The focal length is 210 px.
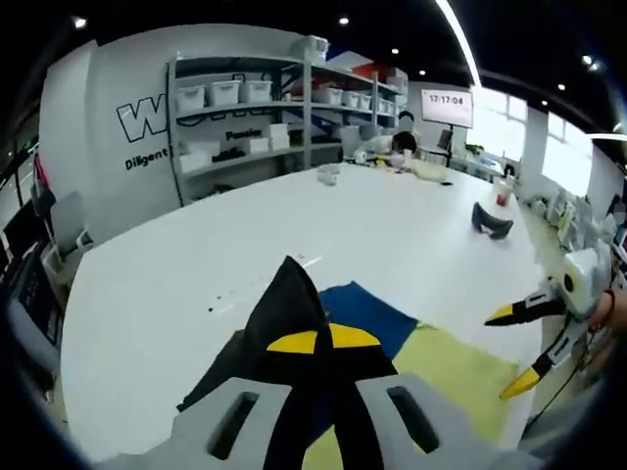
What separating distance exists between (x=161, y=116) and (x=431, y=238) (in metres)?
2.561

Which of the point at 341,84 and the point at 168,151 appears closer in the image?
the point at 168,151

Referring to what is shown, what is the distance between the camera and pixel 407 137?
1808 millimetres

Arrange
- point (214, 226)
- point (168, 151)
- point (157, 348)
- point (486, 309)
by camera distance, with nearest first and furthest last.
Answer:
1. point (157, 348)
2. point (486, 309)
3. point (214, 226)
4. point (168, 151)

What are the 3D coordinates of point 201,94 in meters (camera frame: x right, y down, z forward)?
(-1.046, -1.259, 1.326)

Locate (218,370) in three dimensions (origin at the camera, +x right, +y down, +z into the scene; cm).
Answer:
(-14.2, 19.4, 22.6)

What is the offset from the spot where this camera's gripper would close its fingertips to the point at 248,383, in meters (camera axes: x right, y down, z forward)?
(-0.021, -0.001, -0.070)

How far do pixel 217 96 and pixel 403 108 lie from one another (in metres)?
4.008

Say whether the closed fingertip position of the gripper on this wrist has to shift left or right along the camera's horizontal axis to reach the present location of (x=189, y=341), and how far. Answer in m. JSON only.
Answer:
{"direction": "left", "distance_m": 0.211}

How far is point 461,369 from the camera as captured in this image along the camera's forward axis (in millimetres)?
211

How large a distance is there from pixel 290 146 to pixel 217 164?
3.248 feet

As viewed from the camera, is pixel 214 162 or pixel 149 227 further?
pixel 214 162

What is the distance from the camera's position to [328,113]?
10.354 feet

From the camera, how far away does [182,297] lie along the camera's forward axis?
13.51 inches

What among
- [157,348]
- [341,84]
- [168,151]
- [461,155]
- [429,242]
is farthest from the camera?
[341,84]

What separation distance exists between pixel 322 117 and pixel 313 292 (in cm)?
360.2

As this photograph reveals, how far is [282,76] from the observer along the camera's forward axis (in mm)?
2299

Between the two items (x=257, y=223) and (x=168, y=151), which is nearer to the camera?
(x=257, y=223)

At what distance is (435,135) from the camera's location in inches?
163.89

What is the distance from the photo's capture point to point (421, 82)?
13.013ft

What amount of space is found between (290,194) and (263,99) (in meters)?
1.648

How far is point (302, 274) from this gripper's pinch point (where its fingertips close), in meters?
0.030

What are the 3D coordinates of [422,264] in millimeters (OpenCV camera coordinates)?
(242, 69, 436)

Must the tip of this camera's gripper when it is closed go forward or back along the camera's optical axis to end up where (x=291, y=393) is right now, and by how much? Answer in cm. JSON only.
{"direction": "back", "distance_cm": 7.2}

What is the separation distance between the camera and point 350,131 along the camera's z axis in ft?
7.813

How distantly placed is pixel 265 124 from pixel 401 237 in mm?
2622

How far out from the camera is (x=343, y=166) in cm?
122.6
